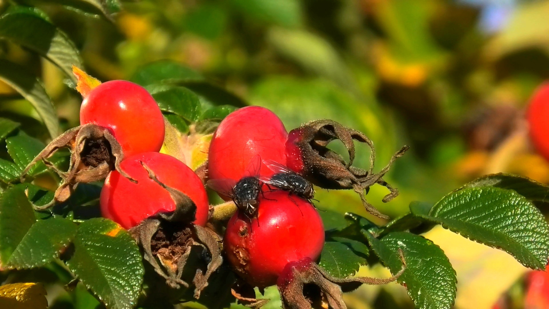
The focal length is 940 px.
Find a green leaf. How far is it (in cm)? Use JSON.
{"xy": [164, 73], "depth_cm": 23.9}
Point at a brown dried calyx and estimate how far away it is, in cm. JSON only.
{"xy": [177, 241], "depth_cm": 16.4}
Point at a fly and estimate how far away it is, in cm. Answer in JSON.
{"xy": [242, 188], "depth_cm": 16.7}
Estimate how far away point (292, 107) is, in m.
0.34
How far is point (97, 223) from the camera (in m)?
0.17
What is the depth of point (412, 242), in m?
0.18
